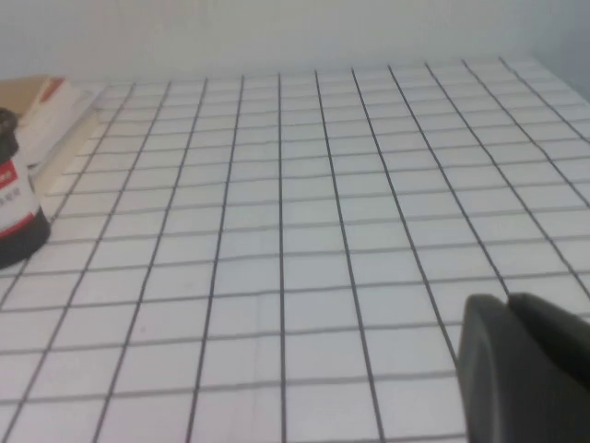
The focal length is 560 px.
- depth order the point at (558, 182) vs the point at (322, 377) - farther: The point at (558, 182)
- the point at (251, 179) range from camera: 46.0 centimetres
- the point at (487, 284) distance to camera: 33.5 centimetres
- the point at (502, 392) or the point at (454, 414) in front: The point at (502, 392)
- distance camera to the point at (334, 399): 27.3 centimetres
